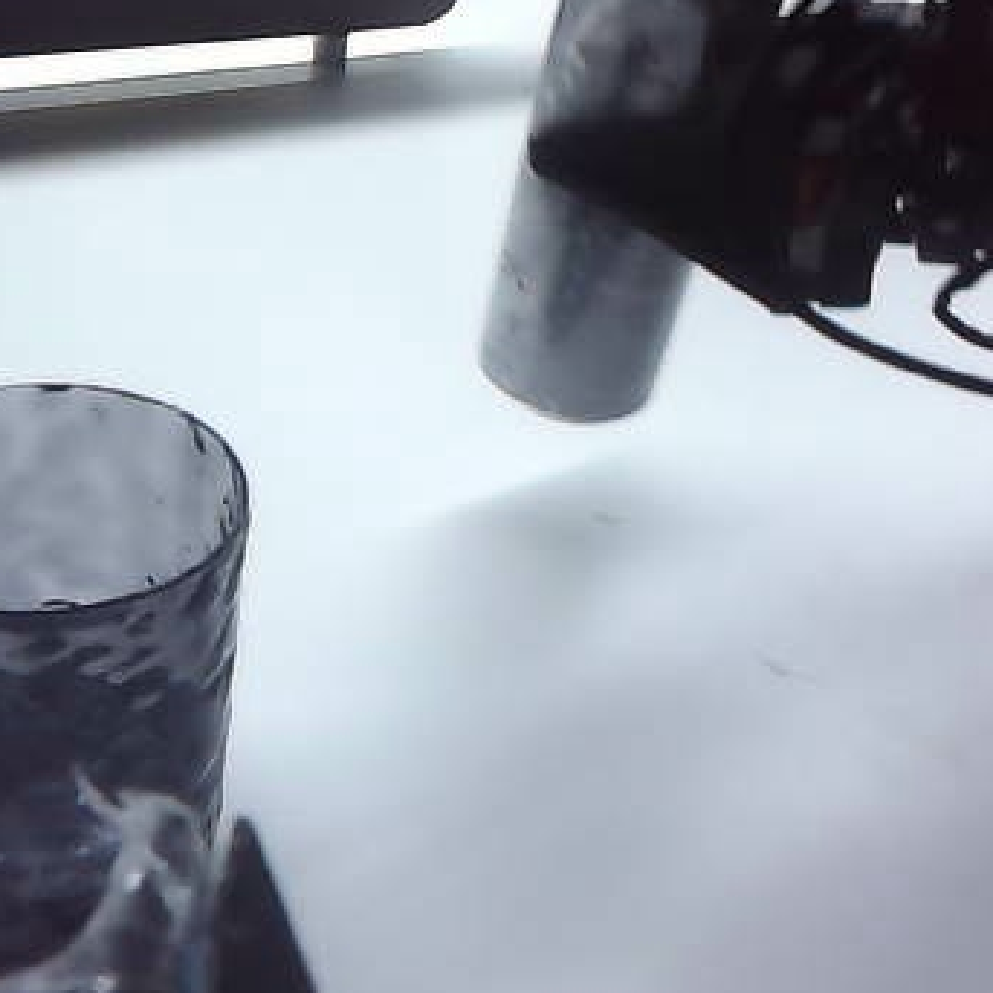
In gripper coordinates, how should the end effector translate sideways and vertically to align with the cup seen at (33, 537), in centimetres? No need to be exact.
Left 6 centimetres, down 10 centimetres
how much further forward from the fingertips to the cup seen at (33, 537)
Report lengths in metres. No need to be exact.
Roughly 0.17 metres
